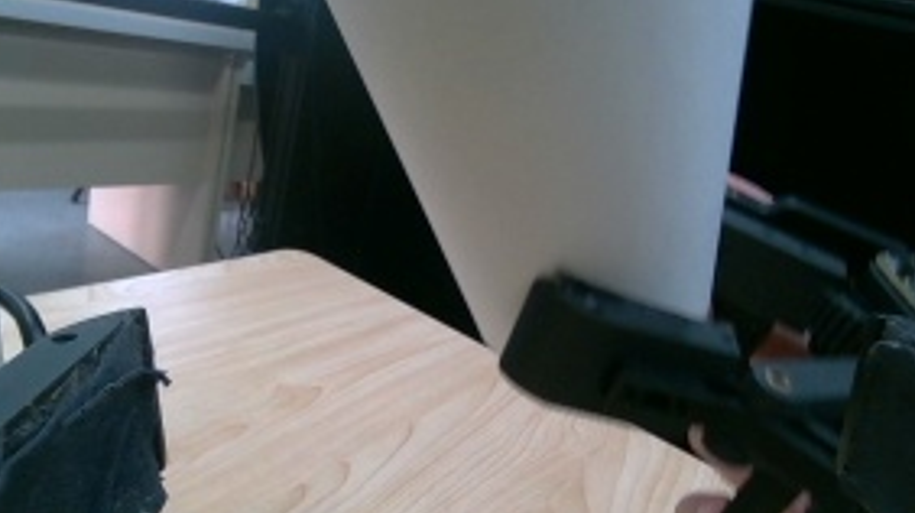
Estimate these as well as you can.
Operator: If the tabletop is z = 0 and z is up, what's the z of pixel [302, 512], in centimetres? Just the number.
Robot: 0.0
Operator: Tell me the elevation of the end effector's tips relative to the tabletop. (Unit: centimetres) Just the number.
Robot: 19.4
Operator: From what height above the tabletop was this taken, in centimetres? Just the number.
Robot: 23.8
